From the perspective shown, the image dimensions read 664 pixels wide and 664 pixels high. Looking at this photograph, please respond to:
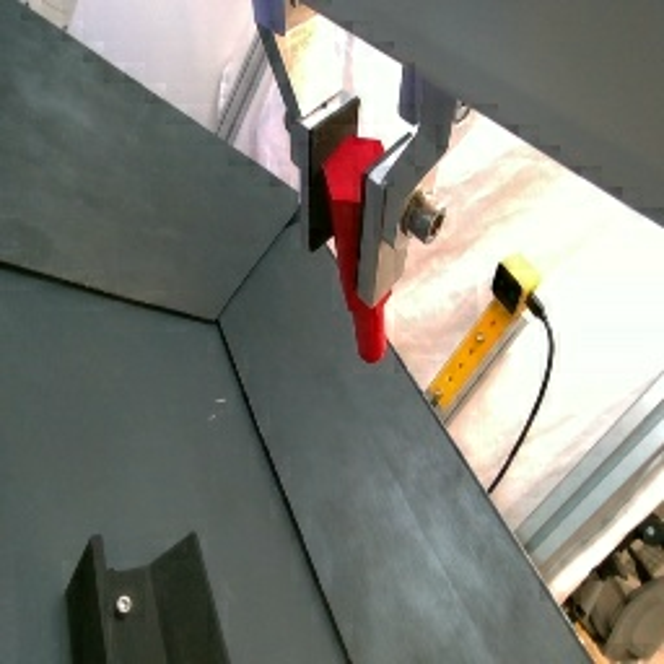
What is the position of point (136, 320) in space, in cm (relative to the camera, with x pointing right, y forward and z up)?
(-23.3, 50.1, 1.4)

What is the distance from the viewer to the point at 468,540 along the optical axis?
1.428 ft

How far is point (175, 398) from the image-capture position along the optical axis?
464 mm

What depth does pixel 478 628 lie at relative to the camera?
15.56 inches

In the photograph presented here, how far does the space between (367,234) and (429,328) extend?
50.1 cm

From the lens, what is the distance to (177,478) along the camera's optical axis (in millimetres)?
400

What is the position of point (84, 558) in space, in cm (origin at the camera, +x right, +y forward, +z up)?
(-16.0, 26.8, -11.2)

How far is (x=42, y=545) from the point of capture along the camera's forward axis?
290mm

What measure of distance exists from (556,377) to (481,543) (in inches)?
7.44

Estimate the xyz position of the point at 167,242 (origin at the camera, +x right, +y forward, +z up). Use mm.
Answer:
(-208, 539, 92)

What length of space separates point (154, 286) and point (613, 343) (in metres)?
0.569

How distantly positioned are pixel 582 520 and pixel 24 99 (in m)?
0.683

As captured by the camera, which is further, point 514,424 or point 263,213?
point 263,213

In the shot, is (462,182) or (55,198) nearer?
(55,198)

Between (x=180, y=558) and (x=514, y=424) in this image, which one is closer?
(x=180, y=558)

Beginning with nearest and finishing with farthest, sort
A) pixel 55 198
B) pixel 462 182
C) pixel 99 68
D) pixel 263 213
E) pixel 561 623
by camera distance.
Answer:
pixel 561 623, pixel 55 198, pixel 99 68, pixel 462 182, pixel 263 213

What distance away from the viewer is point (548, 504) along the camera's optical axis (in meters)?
0.462

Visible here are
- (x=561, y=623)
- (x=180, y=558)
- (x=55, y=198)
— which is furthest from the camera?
(x=55, y=198)

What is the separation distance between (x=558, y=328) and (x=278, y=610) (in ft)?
1.357

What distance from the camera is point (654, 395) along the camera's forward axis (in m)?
0.431

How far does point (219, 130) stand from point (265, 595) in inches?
35.73

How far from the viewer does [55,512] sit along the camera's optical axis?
1.013 feet

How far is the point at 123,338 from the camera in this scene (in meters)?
0.467
